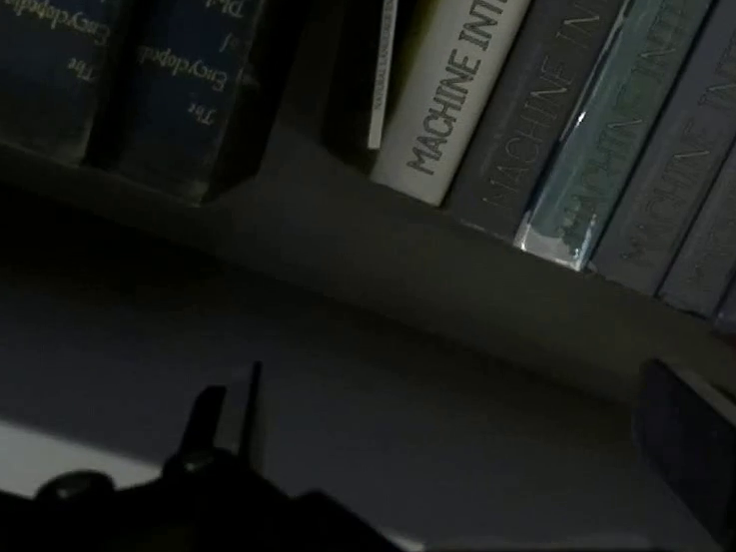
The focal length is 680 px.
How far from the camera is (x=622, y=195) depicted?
36.5cm

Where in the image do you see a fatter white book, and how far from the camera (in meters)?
(464, 71), 0.344 meters

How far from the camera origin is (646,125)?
1.165 ft

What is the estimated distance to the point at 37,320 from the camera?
28.9 cm

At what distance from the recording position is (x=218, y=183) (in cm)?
28.0

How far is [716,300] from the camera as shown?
392 mm

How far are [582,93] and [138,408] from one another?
25.7 centimetres

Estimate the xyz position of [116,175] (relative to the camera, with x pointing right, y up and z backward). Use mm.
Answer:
(-99, 40, -263)

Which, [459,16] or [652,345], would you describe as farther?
[652,345]

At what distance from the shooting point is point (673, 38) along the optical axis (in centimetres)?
34.6

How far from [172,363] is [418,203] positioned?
26.7 centimetres

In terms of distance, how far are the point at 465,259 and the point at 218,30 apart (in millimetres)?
322

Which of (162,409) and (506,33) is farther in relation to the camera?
(506,33)

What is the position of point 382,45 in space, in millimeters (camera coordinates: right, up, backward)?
(6, 105, -316)

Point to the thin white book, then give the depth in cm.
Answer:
(387, 42), 31.6 cm

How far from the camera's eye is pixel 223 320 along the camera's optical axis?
0.39 m

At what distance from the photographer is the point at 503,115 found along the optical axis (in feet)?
1.13

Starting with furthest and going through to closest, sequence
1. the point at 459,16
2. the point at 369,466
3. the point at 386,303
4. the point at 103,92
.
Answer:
the point at 386,303 > the point at 459,16 > the point at 369,466 > the point at 103,92

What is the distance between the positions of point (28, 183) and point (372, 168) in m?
0.27
